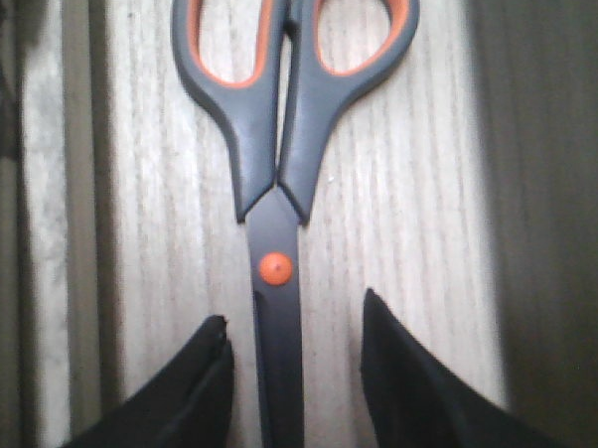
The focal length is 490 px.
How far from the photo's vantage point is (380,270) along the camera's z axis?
166 millimetres

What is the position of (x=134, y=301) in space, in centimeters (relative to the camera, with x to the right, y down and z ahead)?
(-4.6, 2.2, 13.8)

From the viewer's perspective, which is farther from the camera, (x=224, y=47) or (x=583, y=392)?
(x=583, y=392)

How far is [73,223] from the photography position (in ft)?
0.351

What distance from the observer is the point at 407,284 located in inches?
6.60

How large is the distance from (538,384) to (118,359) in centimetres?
14.2

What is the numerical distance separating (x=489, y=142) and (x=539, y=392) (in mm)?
91

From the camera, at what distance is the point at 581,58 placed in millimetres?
200

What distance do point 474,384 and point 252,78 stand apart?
12.6cm

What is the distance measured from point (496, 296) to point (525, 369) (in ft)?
0.089

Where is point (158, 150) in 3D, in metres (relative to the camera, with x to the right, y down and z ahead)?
(-0.042, -0.022, 0.145)

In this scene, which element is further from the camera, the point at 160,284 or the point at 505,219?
the point at 505,219

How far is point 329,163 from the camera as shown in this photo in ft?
0.538

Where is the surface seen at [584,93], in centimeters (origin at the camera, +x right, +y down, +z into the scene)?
(11.4, -5.2, 19.8)

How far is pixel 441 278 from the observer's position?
17.2 centimetres

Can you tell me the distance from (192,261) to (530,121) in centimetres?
13.8

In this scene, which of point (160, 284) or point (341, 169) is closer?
point (160, 284)

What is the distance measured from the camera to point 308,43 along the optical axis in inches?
6.10

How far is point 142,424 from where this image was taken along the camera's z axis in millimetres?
72

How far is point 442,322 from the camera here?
17.0 cm

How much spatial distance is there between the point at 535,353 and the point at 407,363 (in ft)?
0.370
